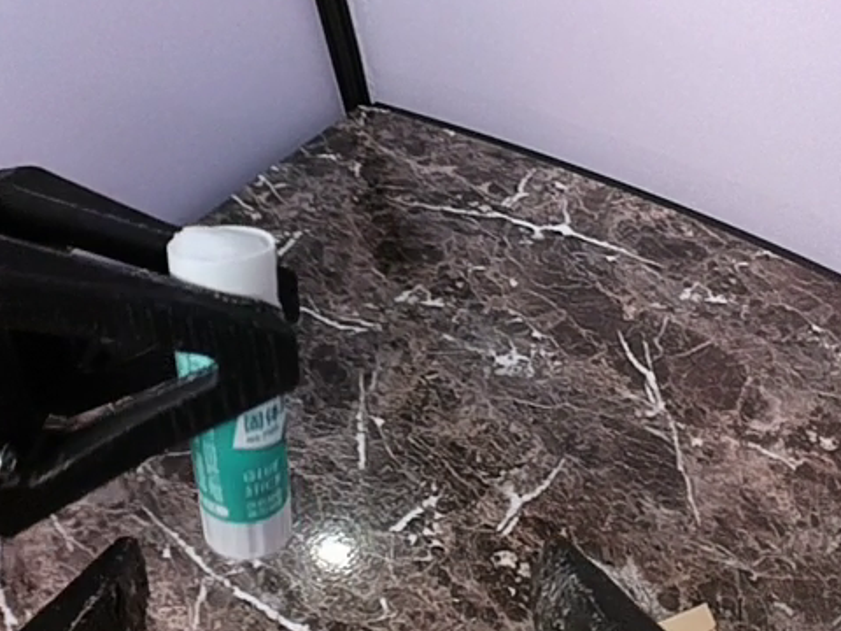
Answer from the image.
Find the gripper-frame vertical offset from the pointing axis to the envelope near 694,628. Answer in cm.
22.1 cm down
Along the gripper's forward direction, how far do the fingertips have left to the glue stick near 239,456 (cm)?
3.3 cm
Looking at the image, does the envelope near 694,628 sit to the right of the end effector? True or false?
true
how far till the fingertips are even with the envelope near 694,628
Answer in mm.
88 mm
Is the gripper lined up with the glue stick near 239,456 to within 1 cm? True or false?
false
